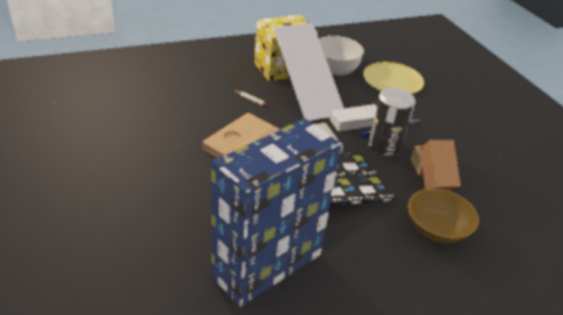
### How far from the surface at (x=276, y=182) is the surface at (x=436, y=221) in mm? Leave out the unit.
393

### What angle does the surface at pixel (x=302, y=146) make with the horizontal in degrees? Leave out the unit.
0

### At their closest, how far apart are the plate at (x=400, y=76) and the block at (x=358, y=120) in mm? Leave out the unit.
87

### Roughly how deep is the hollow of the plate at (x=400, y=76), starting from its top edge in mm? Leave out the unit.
8

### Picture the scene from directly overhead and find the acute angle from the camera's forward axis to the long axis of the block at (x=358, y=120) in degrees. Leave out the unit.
67

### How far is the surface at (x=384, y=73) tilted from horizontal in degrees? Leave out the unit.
2

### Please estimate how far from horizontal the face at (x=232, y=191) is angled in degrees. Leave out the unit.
89

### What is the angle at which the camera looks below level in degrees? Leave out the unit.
39

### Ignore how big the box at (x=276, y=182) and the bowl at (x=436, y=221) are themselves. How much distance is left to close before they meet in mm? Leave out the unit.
159

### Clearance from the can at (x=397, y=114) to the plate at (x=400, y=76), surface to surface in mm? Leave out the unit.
162

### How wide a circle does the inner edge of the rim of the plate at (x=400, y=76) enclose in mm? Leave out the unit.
138

